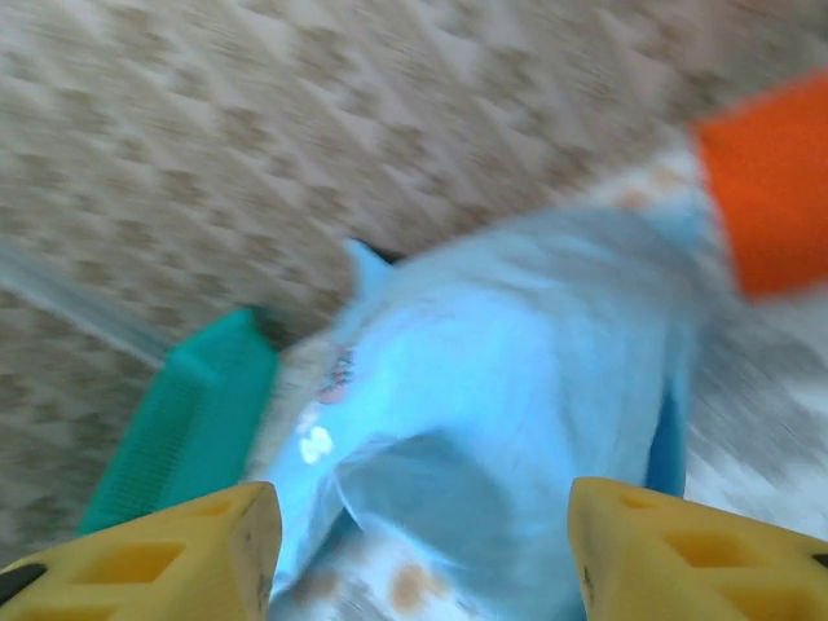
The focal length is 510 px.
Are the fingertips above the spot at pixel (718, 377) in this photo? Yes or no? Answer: no
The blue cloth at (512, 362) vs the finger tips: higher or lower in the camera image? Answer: higher
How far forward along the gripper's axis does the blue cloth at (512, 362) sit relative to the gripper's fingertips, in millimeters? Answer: 180
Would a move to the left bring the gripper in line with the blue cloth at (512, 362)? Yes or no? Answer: no
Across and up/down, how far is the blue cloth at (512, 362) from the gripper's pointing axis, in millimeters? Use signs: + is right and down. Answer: [55, 78]
